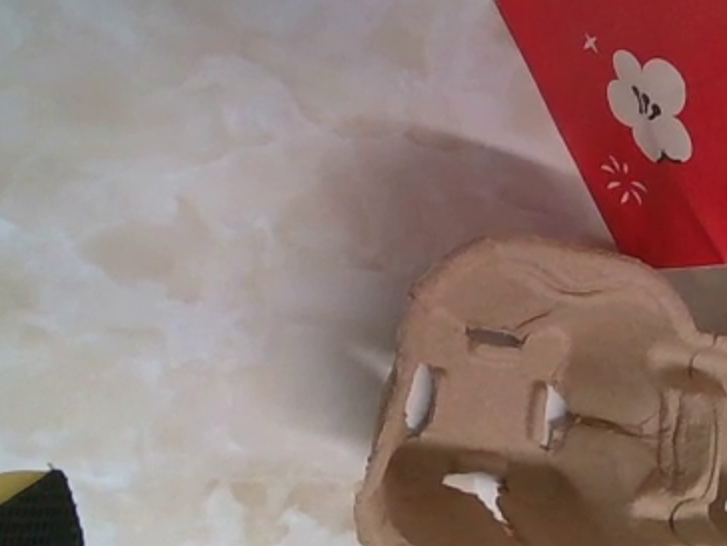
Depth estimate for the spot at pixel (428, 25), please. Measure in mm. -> 259mm
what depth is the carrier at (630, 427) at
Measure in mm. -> 246mm
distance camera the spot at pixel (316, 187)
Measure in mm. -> 246mm
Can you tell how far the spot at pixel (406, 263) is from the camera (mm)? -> 252mm
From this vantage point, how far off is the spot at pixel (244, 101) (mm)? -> 241mm
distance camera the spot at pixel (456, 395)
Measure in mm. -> 251mm
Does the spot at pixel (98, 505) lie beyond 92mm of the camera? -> yep
